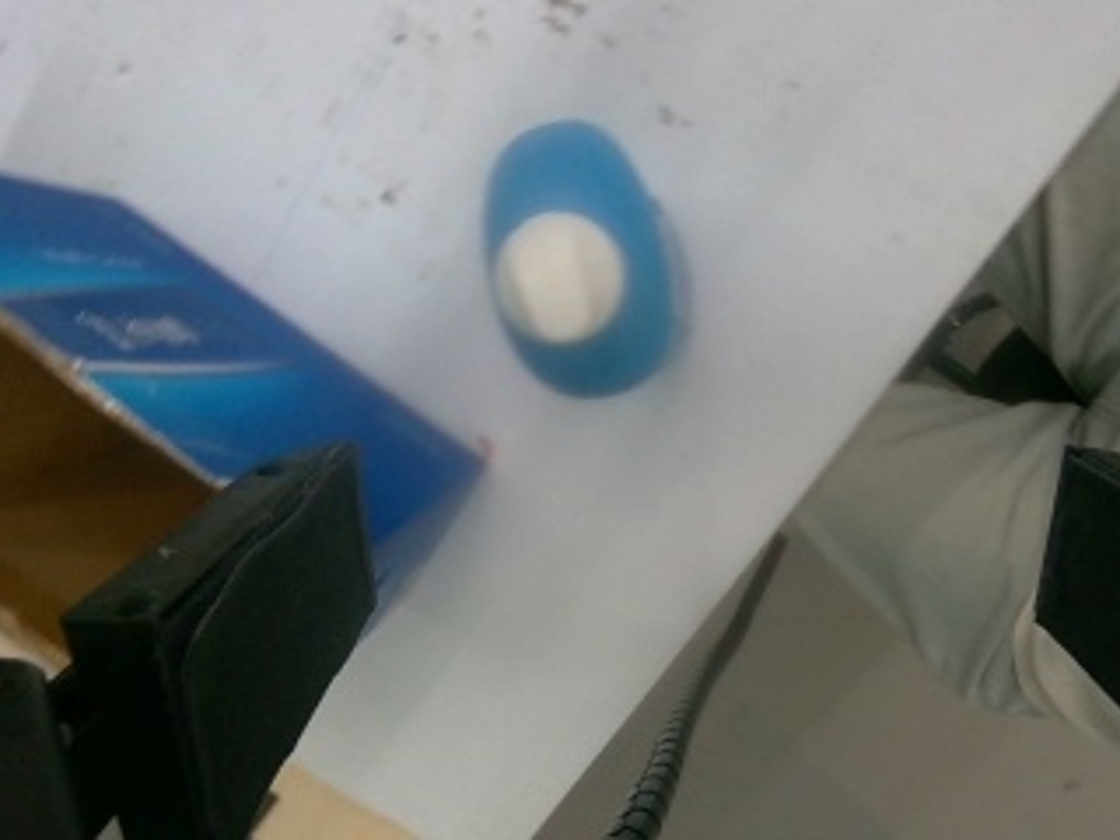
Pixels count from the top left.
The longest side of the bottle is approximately 8.1 centimeters.
